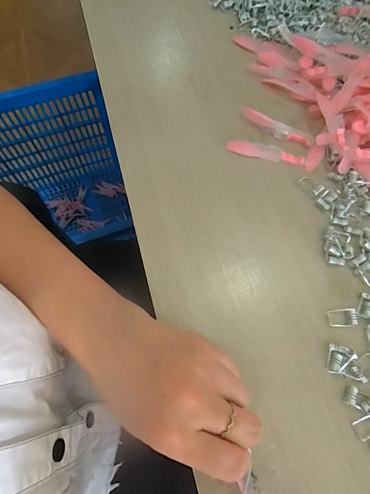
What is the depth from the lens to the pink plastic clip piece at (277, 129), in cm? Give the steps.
Edge pixels: (242, 111), (312, 143)
Actual size parallel to the image plane ≈ 8.1 cm
Apparent size = √((312 - 242)² + (143 - 111)²) = 77 px
Focal length ≈ 330 px
Distance from the camera = focal length × actual size / apparent size = 330 × 8.1 / 77 = 34.7 cm
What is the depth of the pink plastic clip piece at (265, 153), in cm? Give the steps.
Edge pixels: (226, 144), (304, 159)
Actual size parallel to the image plane ≈ 8.0 cm
Apparent size = √((304 - 226)² + (159 - 144)²) = 79 px
Distance from the camera = focal length × actual size / apparent size = 330 × 8.0 / 79 = 33.4 cm
